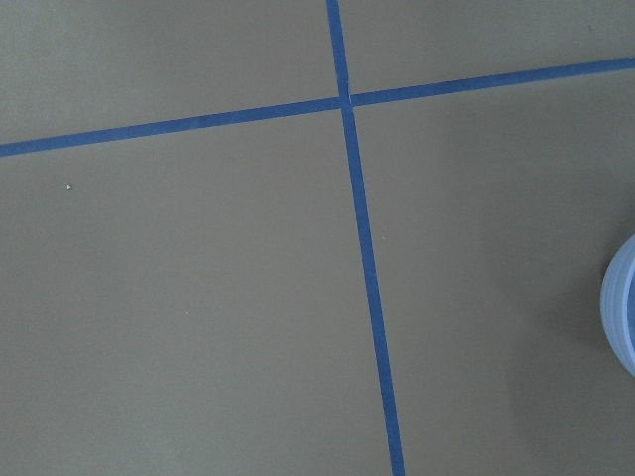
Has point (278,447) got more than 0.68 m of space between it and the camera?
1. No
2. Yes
1. No
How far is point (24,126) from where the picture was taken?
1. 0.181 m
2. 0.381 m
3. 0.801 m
2. 0.381 m
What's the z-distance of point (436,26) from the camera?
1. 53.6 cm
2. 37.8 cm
2. 37.8 cm
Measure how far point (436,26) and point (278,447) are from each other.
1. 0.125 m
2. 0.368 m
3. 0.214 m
2. 0.368 m
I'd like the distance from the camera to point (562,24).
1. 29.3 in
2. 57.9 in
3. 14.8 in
3. 14.8 in
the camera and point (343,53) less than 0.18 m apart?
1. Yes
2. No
2. No
